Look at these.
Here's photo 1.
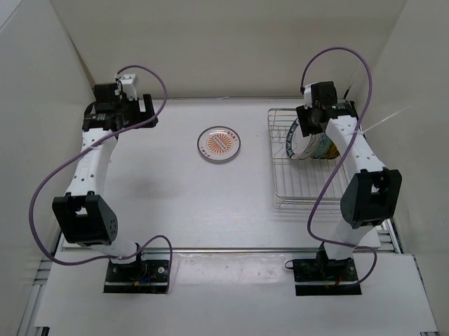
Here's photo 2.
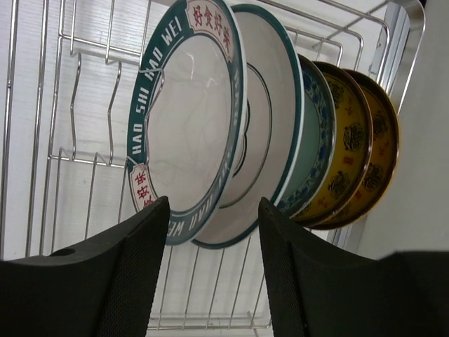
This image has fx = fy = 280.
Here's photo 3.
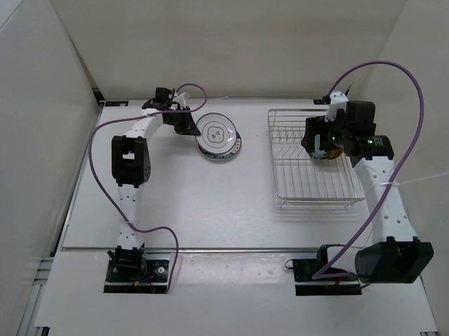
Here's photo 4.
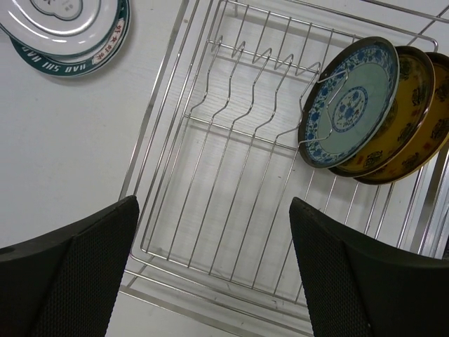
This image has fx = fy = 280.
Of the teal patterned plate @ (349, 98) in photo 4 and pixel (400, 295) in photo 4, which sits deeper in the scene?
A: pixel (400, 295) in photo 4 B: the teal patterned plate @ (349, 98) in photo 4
B
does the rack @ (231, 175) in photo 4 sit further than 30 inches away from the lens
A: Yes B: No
B
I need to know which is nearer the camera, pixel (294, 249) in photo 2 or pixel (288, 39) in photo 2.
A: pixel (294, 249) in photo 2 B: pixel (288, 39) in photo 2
A
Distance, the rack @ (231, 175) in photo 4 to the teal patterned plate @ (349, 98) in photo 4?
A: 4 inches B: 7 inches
B
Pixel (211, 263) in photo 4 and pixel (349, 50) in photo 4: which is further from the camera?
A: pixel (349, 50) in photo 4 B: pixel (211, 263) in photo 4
B
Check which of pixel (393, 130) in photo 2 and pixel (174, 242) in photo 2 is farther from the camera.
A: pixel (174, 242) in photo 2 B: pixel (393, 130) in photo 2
B
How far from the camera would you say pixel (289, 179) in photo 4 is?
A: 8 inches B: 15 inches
B
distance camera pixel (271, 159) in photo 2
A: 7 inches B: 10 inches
A
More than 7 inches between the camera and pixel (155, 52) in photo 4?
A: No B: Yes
B
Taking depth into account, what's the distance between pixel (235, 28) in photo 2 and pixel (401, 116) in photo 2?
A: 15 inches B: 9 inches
A
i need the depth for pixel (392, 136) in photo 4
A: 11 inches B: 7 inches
A
